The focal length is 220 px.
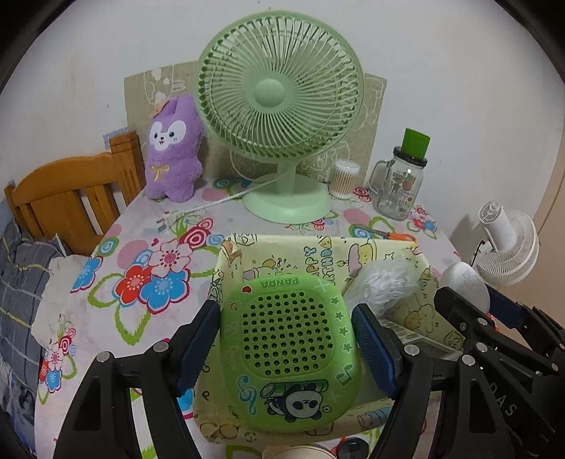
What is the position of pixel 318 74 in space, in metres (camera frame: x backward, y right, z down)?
(-0.179, 0.036, -0.187)

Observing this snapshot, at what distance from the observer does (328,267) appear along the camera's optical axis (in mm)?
209

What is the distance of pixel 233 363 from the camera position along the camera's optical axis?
9.4cm

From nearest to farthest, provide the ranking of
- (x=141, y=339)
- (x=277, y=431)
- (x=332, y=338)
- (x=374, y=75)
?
(x=277, y=431)
(x=332, y=338)
(x=141, y=339)
(x=374, y=75)

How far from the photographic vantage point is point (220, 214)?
37.6cm

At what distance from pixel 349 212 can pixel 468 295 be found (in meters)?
0.320

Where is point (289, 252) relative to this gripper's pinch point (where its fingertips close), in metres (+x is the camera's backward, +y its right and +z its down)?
(-0.063, 0.004, -0.030)

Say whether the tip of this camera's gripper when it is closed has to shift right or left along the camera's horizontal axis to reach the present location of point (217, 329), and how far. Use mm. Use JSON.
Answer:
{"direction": "left", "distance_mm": 36}

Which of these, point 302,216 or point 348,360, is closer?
point 348,360

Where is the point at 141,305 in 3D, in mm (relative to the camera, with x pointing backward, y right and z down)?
(-224, -180, 74)

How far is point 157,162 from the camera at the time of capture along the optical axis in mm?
344

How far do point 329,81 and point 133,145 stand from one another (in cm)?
44.2

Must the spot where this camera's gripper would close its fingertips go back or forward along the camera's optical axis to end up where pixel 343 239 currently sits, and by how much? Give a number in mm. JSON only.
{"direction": "forward", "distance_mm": 62}

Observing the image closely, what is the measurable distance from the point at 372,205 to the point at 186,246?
37.7 centimetres

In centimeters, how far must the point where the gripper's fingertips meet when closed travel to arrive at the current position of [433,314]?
13.9

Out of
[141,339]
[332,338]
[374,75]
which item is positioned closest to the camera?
[332,338]

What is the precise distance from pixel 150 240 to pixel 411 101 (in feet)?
2.024

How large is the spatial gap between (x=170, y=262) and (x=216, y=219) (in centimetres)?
11.7

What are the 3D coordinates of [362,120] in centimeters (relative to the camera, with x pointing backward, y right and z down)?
(-40.4, 17.4, -28.3)

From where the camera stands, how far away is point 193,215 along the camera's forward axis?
367mm

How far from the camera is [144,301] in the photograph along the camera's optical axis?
22.9 cm

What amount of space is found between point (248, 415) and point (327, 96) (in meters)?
0.283

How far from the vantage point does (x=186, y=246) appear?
1.009 feet

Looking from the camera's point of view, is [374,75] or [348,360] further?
[374,75]

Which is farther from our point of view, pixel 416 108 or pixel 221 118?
pixel 416 108

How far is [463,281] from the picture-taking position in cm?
11.4

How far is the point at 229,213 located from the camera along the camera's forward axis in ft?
1.241
